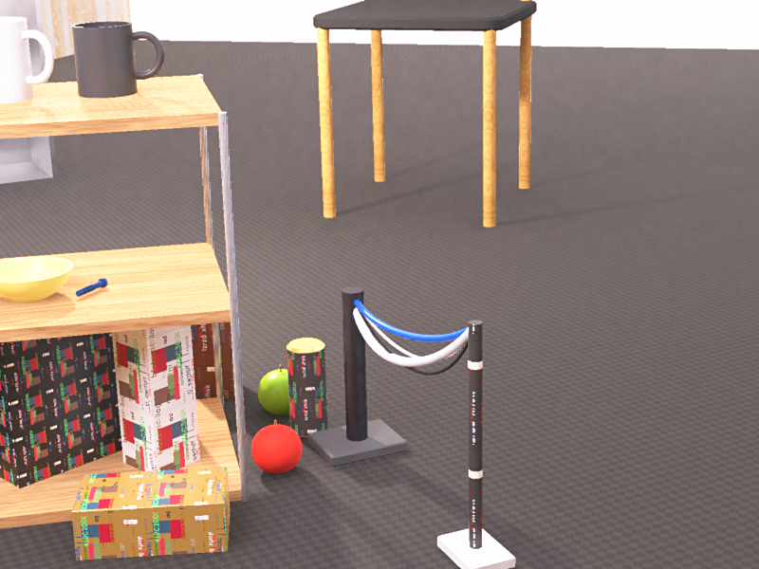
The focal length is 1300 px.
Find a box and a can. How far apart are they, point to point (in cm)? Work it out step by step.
Box: pixel (157, 397), depth ≈ 164.6 cm
Can: pixel (306, 386), depth ≈ 178.7 cm
Gap across the image ≈ 18.2 cm
Depth gap = 178.7 - 164.6 = 14.1 cm
Total distance = √(gap across the image² + depth gap²) = √(18.2² + 14.1²) = 23.0 cm
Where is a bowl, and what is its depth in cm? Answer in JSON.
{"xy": [32, 272], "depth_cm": 167.3}
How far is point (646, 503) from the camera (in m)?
1.61
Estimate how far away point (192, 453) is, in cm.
170.8
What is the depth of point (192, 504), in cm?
149.3
